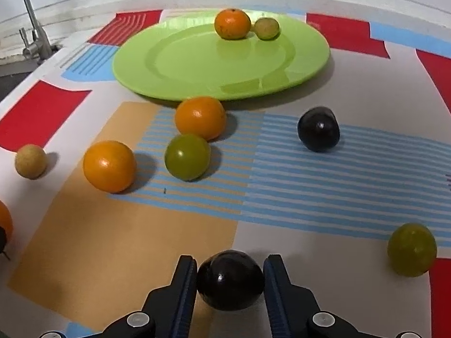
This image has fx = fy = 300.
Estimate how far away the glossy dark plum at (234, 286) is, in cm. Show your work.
Physical span ~ 2.4 cm
Endpoints: (211, 256), (249, 306)
Span in pixels = sqrt((249 - 211)**2 + (306 - 256)**2) = 63 px
Depth = focal length * physical span / span in pixels = 300 * 2.4 / 63 = 11.4 cm
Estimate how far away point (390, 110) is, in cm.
22.1
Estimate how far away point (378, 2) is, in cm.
30.3
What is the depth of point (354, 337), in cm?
6.6
